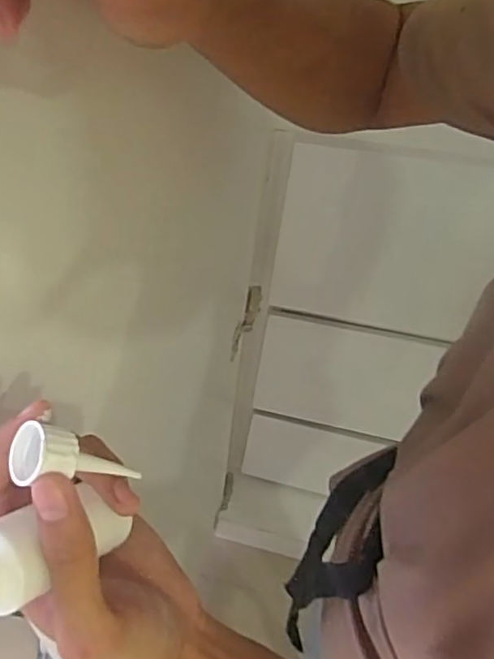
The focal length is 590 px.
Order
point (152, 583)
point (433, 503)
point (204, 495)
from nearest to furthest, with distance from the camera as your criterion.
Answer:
1. point (152, 583)
2. point (433, 503)
3. point (204, 495)

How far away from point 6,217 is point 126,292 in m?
0.141

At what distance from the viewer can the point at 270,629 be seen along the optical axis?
4.271 ft

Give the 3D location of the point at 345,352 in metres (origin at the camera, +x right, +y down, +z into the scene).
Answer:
(0.155, 0.036, 1.048)

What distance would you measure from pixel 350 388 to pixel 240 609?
0.569 meters

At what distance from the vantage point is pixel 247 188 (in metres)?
0.816

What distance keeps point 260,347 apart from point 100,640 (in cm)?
88.3

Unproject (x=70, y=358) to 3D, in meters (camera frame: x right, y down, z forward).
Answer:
(-0.099, 0.015, 0.317)

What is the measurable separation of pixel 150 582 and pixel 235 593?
1154 millimetres

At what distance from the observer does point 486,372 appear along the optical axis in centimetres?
37.2

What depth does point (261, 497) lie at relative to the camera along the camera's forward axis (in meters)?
1.375

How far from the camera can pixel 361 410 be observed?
113.8cm

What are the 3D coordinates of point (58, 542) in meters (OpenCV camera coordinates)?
(-0.067, 0.073, 0.200)

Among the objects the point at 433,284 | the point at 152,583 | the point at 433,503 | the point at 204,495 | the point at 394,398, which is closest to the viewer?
the point at 152,583

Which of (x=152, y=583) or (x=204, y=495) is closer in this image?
(x=152, y=583)

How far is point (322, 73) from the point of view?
34.2 centimetres

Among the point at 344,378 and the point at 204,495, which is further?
the point at 204,495

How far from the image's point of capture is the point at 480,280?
954mm

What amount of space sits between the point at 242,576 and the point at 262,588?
48 mm

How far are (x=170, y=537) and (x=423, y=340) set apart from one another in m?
0.727

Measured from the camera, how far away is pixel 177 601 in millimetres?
267

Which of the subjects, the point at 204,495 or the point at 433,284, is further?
the point at 204,495

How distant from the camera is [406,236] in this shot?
0.957 m
